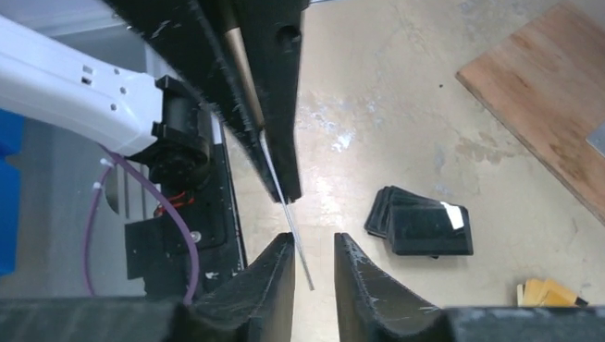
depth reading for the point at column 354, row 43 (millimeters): 575
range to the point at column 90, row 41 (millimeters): 601
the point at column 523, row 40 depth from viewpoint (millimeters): 547
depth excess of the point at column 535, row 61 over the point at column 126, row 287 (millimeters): 77
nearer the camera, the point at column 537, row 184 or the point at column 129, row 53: point at column 537, row 184
